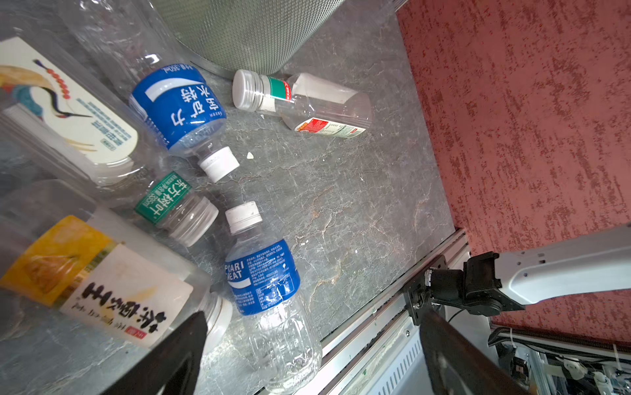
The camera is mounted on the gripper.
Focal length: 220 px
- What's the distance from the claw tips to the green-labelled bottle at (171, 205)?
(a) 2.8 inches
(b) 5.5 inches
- (b)
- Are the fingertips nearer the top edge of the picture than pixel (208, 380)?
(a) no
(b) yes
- (b)
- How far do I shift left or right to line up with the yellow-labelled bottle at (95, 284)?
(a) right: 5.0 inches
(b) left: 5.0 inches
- (b)
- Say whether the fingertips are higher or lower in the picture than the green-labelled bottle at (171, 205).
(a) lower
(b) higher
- (a)
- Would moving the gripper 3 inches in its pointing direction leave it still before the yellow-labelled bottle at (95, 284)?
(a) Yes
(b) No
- (b)
